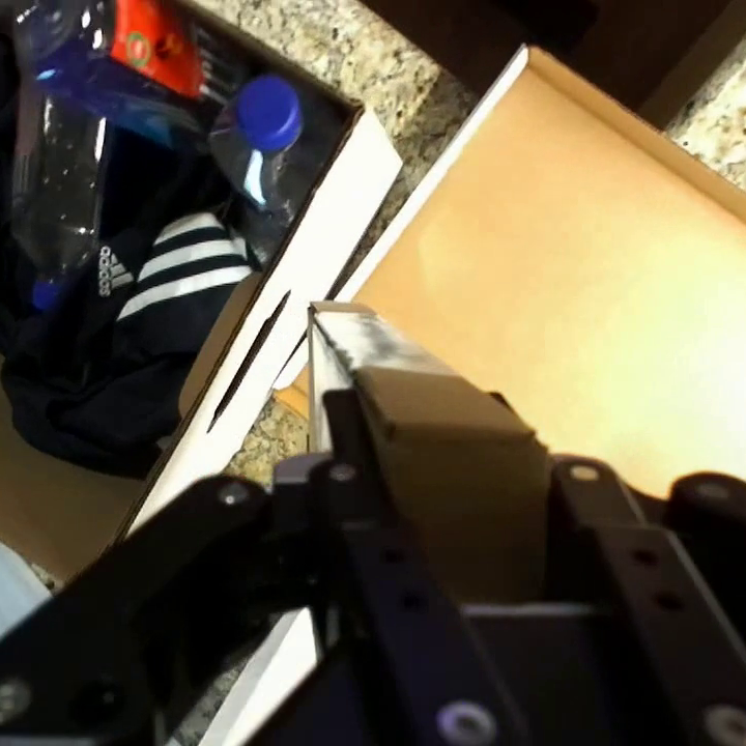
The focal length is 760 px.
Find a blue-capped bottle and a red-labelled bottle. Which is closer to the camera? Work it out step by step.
Blue-capped bottle: at (266, 130), depth ≈ 34.8 cm
Red-labelled bottle: at (156, 47), depth ≈ 39.4 cm
Depths: 34.8 < 39.4
Closer to the camera: blue-capped bottle
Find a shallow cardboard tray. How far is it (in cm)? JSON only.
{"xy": [601, 291], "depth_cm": 59.0}
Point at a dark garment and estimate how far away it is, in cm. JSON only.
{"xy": [73, 404], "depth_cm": 54.2}
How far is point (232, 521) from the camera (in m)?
0.12
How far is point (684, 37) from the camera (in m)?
0.61
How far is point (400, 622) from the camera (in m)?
0.09
